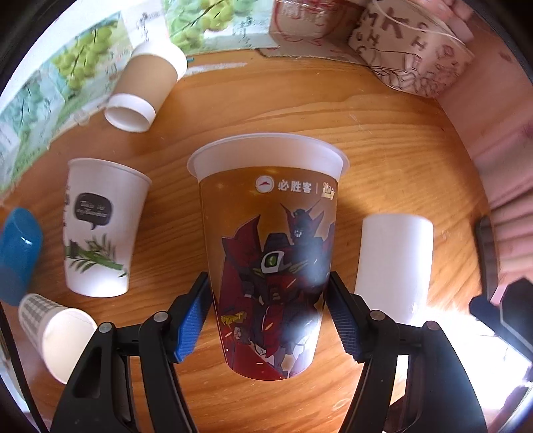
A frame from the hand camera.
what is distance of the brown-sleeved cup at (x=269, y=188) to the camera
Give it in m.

0.075 m

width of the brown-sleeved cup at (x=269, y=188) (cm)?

5.8 cm

